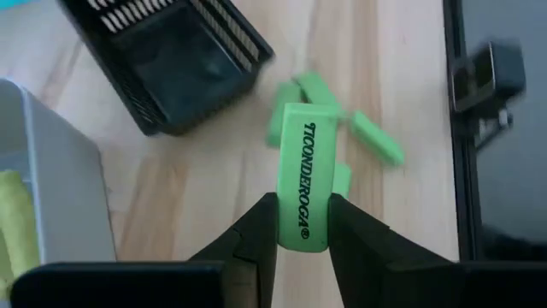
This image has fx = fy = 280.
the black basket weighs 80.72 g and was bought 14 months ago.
**Could you figure out which of the point at 287,33 and the point at 391,198 is farther away? Return JSON.**
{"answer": "point at 287,33"}

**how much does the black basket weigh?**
the black basket weighs 80.72 g.

**How far apart are the green Ticonderoga eraser @ 300,178 and the point at 349,227 in real space, point to point in centimeters? Return JSON.**
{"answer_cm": 3.0}

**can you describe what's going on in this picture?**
a black gripper is holding a green ticonderoga eraser above a wooden surface with more green pieces, a black basket and a pale bin nearby.

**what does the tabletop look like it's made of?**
light wood or wood laminate

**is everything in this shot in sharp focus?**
no, the item in the gripper is fairly sharp but the background is blurry.

**Find the distance between the point at 349,227 and the camera. Answer in centimeters. Return JSON.**
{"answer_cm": 7.7}

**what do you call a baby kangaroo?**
a joey

